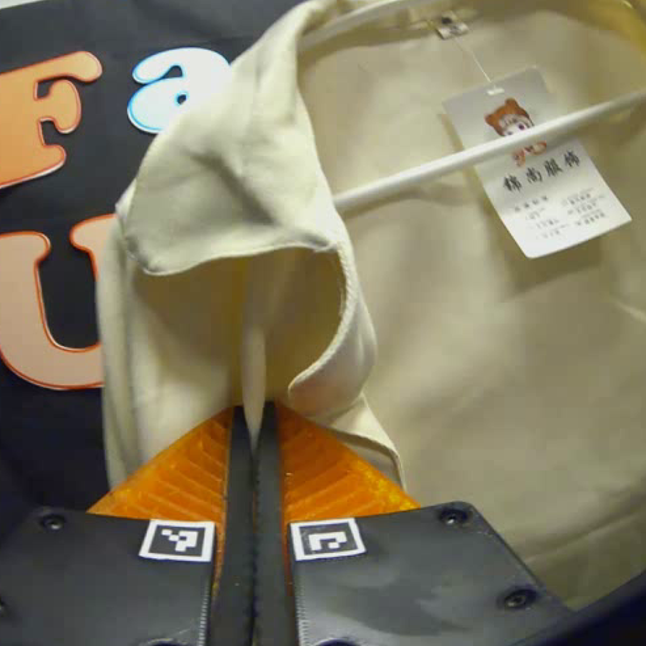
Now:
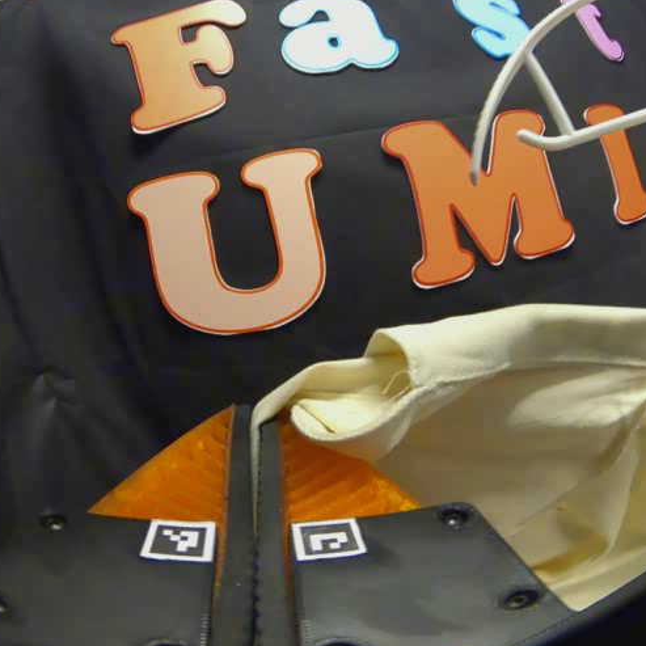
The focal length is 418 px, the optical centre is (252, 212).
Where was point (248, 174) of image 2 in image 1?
[76, 237]
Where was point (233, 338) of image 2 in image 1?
[64, 393]
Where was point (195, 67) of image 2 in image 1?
[43, 124]
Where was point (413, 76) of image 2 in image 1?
hidden
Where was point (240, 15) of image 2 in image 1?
[96, 69]
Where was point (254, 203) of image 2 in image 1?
[81, 265]
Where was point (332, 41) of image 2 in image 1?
[179, 98]
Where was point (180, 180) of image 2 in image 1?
[14, 238]
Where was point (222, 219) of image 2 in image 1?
[51, 279]
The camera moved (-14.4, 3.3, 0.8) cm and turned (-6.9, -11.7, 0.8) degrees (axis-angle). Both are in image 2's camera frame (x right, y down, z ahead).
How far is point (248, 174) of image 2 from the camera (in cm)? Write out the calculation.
Match in image 1: (76, 237)
Lens distortion: too large to triangulate
Depth: about 66.2 cm
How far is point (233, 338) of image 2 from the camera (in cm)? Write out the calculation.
Match in image 1: (64, 393)
Lens distortion: too large to triangulate
Depth: about 61.7 cm
